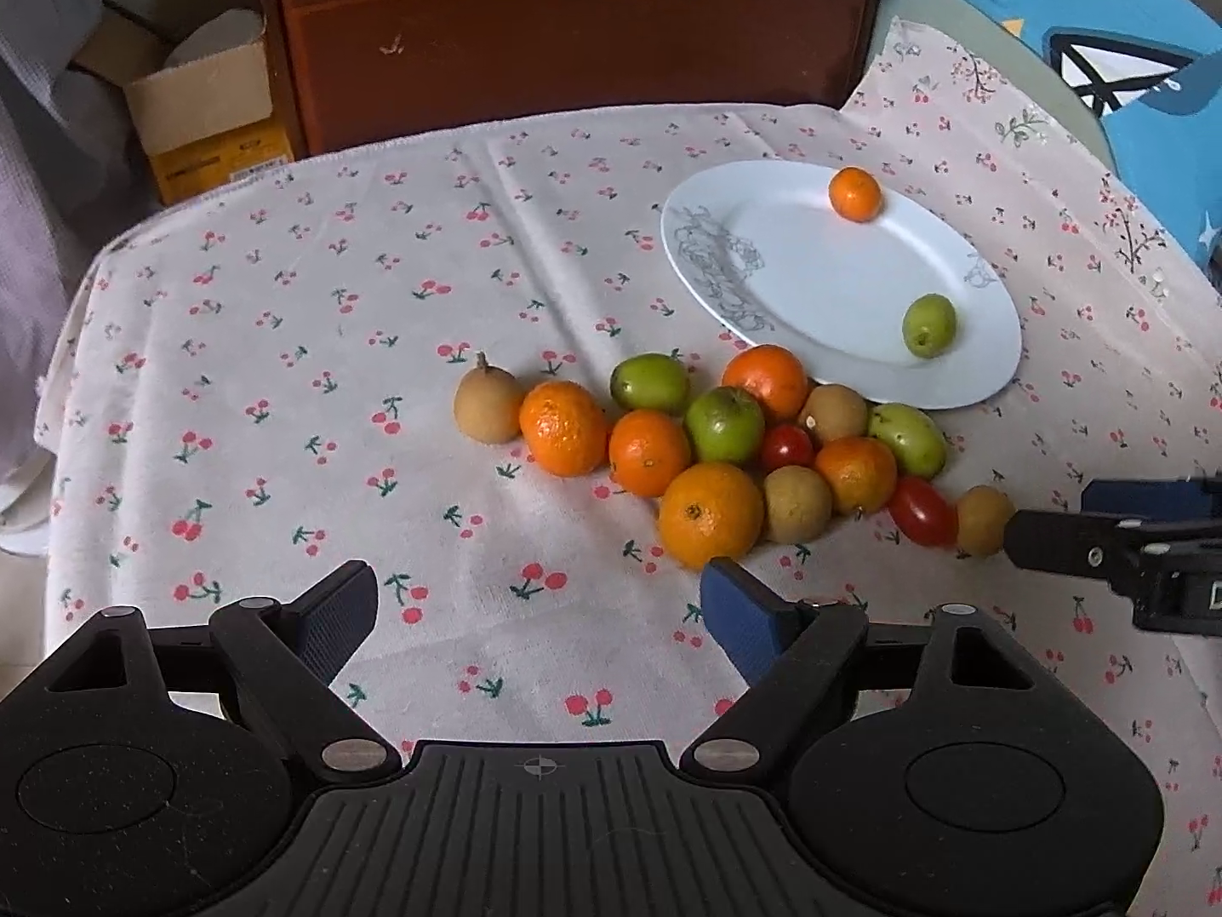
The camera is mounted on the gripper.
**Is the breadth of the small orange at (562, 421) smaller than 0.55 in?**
no

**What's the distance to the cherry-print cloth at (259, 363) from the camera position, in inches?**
about 10.3 in

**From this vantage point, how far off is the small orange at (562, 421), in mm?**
about 212 mm

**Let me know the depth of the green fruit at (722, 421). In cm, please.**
about 21.3 cm

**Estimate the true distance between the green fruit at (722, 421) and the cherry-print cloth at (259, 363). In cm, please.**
about 19.6 cm

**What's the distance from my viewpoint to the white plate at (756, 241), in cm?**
about 32.0 cm

